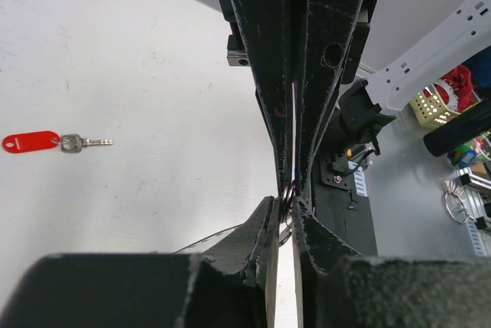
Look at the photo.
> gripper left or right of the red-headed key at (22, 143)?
right
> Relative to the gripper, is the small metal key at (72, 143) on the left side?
yes
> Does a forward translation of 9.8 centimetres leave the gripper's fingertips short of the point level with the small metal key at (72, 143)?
yes
